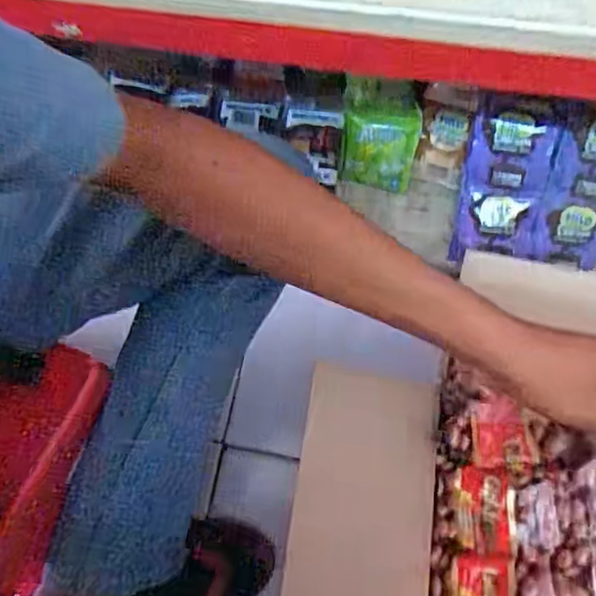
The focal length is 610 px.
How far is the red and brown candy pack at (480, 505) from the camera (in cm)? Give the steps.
Opposite edges: (474, 466), (474, 553)
True span ≈ 7.9 cm
Span in the image = 553 − 466 = 87 px
Depth = focal length × true span / span in the image = 610 × 7.9 / 87 = 55.4 cm
